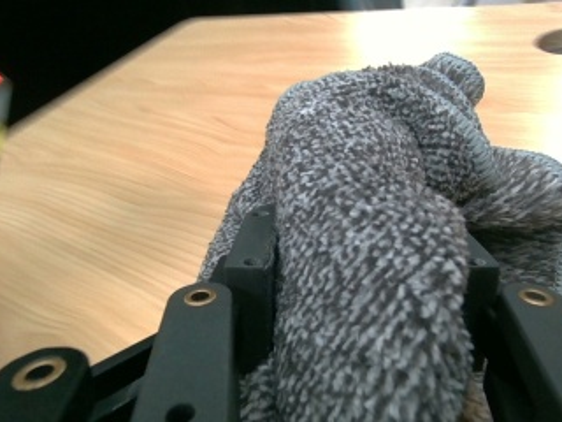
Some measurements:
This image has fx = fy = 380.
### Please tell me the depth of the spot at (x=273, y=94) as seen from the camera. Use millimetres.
Depth: 372 millimetres.

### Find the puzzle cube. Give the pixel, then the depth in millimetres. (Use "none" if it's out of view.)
none

